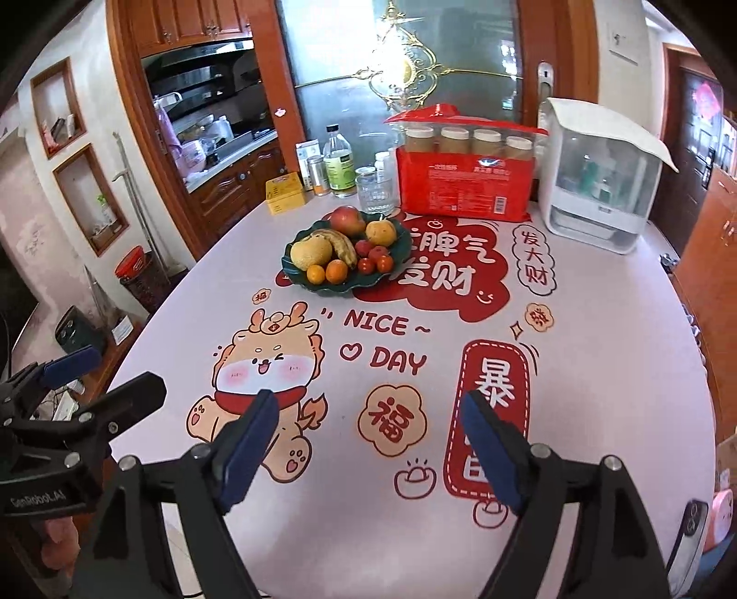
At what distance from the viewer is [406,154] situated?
487mm

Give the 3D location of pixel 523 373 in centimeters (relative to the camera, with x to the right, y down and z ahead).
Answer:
(20.2, 7.4, 32.5)

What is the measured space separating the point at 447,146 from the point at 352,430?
0.52m

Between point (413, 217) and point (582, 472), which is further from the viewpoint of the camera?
point (413, 217)

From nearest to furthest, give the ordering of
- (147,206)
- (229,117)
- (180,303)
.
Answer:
(180,303)
(147,206)
(229,117)

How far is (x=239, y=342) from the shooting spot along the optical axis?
0.42 meters

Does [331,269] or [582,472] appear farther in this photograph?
[331,269]

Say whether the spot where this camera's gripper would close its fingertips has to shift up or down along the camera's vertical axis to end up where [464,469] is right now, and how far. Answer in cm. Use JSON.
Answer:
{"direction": "down", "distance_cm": 13.0}

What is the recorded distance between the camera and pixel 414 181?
52.8 cm

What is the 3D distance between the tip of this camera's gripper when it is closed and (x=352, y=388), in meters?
0.23

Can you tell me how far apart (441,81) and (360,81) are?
210 mm

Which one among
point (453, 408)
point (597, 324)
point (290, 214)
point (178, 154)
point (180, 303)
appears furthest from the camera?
point (178, 154)

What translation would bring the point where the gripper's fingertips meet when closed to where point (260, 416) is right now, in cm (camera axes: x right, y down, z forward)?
(-4.4, 0.3, -2.9)

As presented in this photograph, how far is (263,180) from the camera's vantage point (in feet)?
5.50

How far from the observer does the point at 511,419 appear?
0.948 feet

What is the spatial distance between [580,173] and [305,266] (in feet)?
1.89

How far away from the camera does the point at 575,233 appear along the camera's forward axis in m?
0.48

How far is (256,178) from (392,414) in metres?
1.83

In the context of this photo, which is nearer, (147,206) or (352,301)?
(352,301)

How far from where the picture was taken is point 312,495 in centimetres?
26.5

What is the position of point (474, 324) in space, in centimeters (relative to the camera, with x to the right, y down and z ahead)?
(15.2, 1.0, 38.7)

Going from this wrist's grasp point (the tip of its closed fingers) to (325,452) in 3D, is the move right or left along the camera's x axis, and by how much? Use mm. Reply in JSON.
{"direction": "left", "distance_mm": 52}

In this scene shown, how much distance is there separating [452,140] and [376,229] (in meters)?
0.24

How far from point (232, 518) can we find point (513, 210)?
72.3 cm

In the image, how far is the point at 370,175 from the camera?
0.66m

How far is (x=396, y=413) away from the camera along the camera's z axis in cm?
32.0

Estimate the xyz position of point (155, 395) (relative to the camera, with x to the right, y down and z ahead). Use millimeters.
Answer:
(-102, 37, 102)
